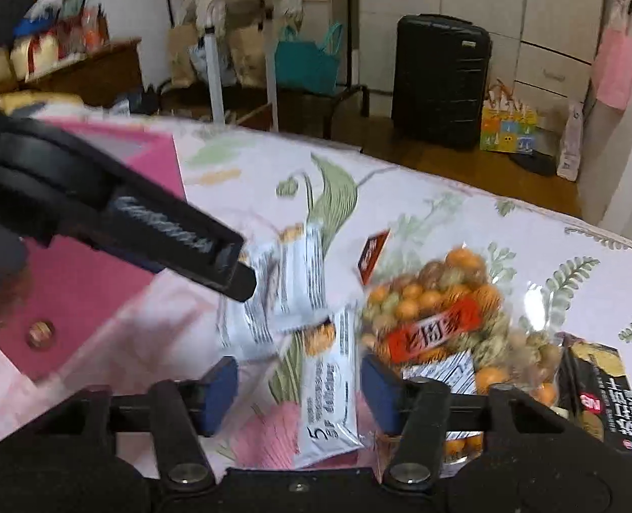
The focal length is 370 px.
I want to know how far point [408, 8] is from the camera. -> It's about 131.2 centimetres away.
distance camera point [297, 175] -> 42.7 centimetres.
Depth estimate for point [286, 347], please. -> Somewhere near 24.9 centimetres.
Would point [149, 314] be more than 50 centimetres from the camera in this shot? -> no
